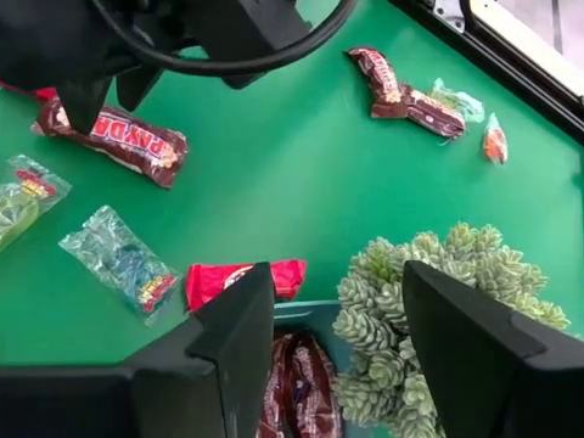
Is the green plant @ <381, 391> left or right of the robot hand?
right
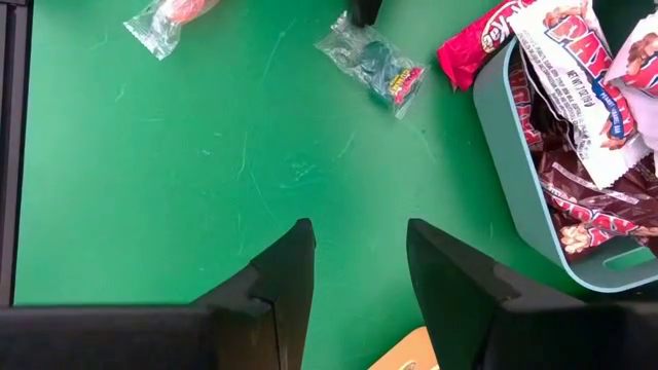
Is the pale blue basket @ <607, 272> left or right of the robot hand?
right
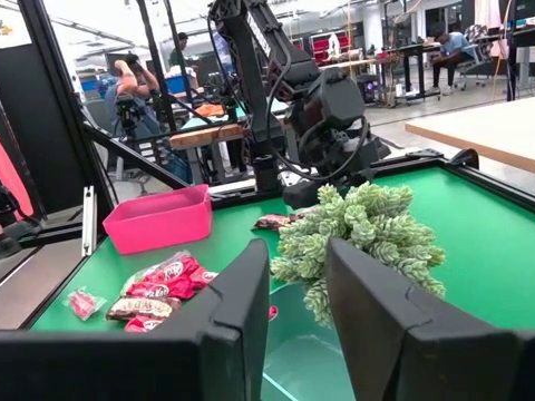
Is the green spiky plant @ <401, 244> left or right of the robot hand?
right
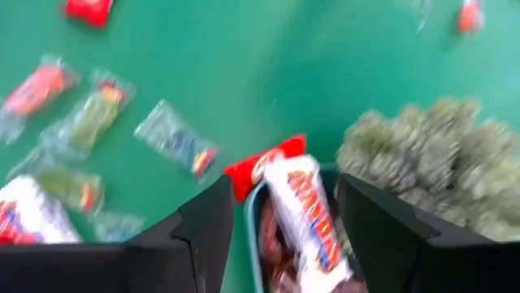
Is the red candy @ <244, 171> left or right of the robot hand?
left
